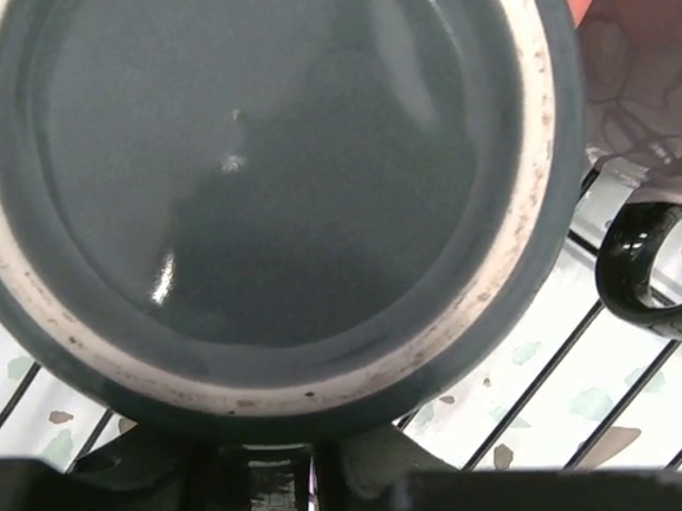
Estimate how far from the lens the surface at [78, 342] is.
7.1 cm
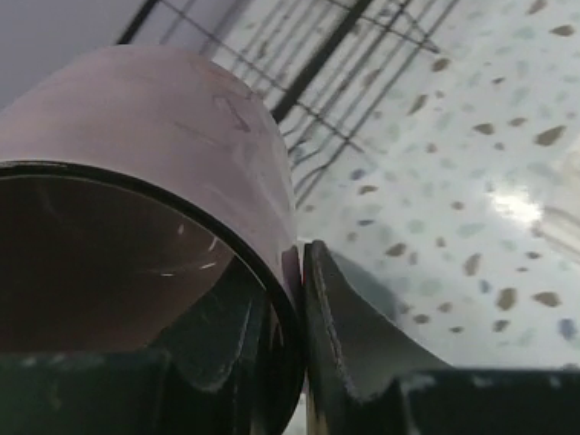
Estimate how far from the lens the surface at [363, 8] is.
46.8 cm
